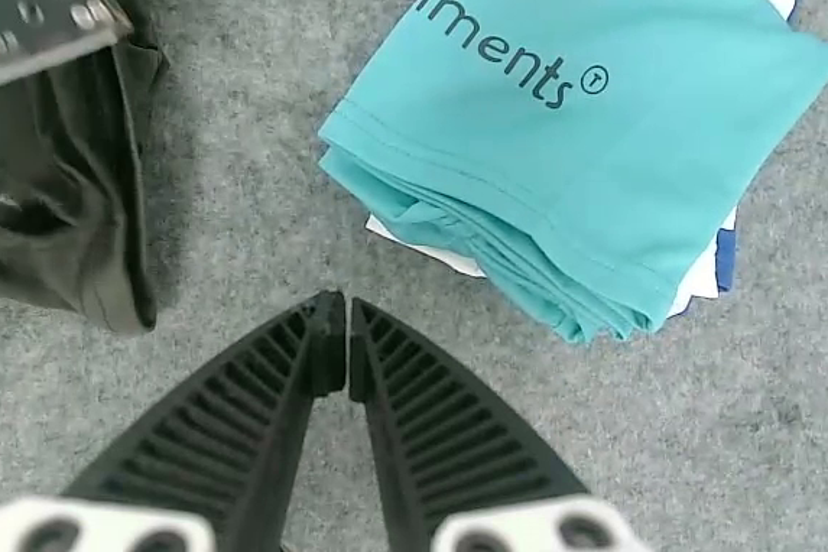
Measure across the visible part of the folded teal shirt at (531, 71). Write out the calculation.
Actual size ≈ 14.8 cm
Edge pixels: (417, 0), (739, 200)
Apparent size = √((739 - 417)² + (200 - 0)²) = 379 px
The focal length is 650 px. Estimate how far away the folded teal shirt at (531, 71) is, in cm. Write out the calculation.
Depth = focal length · actual size / apparent size = 650 · 14.8 / 379 = 25.4 cm
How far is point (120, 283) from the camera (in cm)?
25.8
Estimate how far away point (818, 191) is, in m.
0.327
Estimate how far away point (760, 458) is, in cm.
31.7
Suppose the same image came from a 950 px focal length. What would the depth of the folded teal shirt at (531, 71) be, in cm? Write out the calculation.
Depth = focal length · actual size / apparent size = 950 · 14.8 / 379 = 37.1 cm
